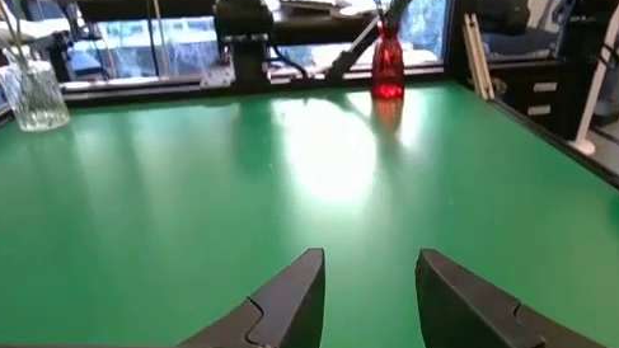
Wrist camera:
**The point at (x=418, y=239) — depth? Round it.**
Roughly 33 centimetres.

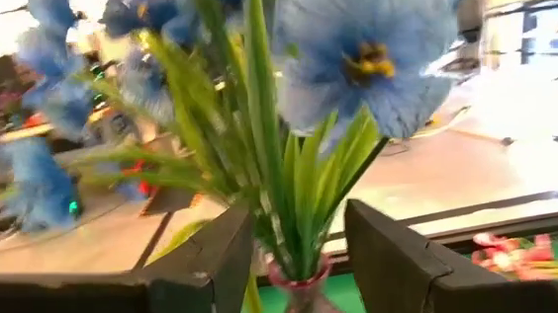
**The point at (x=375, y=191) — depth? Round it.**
Roughly 215 centimetres.

